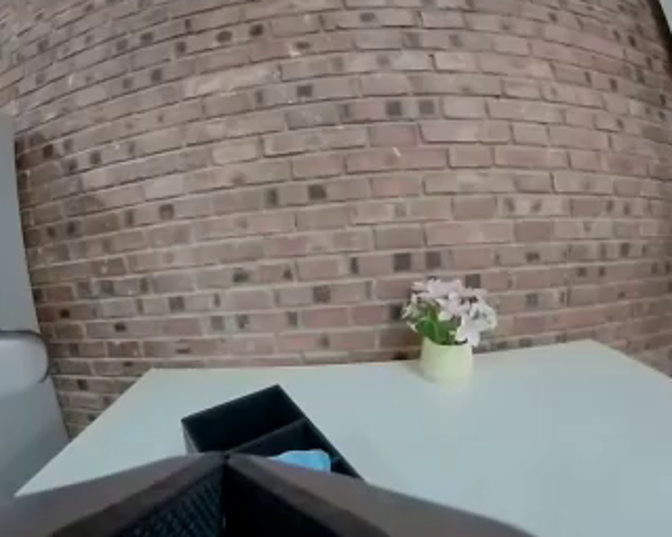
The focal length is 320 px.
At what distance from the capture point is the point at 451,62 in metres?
0.735

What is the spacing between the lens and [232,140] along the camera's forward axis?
68.4 centimetres

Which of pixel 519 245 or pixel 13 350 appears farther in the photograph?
pixel 519 245

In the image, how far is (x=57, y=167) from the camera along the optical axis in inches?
24.37

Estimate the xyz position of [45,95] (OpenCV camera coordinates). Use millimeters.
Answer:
(-751, -524, 590)

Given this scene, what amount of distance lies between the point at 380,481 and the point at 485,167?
0.703 meters

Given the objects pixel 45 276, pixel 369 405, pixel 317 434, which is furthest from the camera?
pixel 45 276

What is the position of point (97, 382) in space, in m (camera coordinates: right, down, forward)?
(-0.659, 0.326, 0.694)

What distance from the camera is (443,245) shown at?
2.537 feet

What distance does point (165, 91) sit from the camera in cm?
64.8

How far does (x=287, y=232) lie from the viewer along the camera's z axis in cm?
72.3

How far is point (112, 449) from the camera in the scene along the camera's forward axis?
0.365m

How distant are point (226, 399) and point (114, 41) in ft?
3.079

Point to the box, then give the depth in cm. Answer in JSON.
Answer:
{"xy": [255, 418], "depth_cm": 34.4}

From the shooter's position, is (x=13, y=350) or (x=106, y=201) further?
(x=106, y=201)

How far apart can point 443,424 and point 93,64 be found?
3.695 ft

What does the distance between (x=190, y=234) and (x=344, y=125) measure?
0.434 m

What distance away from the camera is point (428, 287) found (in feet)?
2.304
